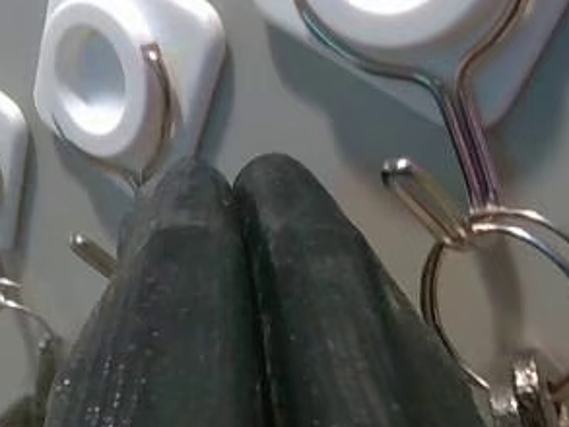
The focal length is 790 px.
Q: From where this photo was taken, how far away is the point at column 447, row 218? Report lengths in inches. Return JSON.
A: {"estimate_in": 4.3}
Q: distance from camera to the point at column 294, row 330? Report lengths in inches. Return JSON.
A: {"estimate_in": 2.7}
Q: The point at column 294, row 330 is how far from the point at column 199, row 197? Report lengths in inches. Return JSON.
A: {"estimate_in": 0.9}
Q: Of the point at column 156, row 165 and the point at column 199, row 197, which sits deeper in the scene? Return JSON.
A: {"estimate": "point at column 156, row 165"}
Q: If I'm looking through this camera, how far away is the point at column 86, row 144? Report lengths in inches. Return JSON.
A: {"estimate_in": 5.6}
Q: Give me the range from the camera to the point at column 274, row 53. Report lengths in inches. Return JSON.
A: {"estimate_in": 4.8}
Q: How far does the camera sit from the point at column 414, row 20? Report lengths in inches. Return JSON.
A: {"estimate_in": 3.8}
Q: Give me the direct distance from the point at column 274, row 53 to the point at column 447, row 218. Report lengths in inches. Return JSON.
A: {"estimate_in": 1.4}
